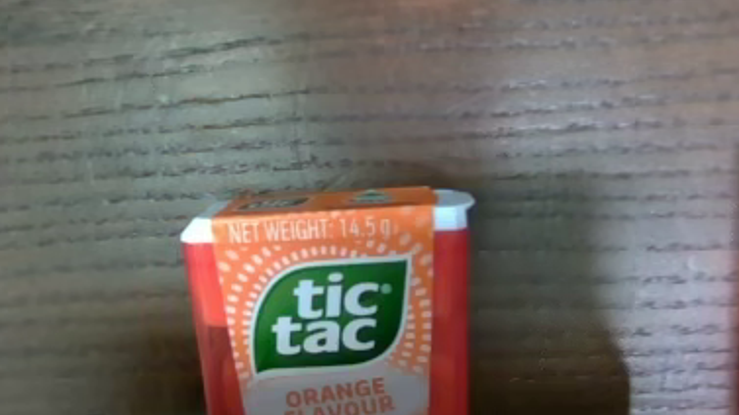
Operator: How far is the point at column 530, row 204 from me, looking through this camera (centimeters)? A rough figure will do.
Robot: Approximately 10 centimeters.
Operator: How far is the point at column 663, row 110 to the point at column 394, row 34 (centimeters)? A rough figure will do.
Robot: Somewhere around 4 centimeters.
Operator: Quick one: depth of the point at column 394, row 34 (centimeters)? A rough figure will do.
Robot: 9 centimeters, roughly.
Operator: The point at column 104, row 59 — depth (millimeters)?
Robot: It's about 94 millimeters away.
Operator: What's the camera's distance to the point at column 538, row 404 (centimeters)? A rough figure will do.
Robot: Around 10 centimeters.
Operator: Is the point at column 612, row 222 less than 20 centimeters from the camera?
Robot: yes
